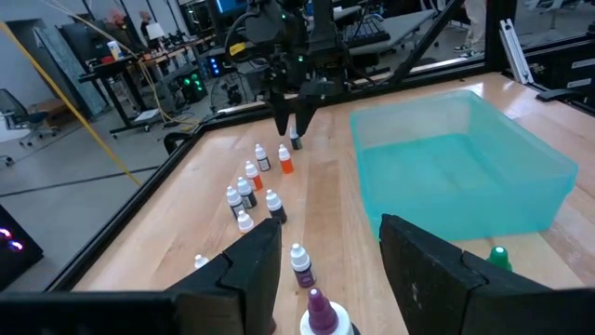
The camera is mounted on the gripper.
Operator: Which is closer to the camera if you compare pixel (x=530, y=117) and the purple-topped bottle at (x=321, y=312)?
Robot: purple-topped bottle at (x=321, y=312)
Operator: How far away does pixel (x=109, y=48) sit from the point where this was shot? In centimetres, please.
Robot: 356.5
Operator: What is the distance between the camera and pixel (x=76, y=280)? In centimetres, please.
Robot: 38.9
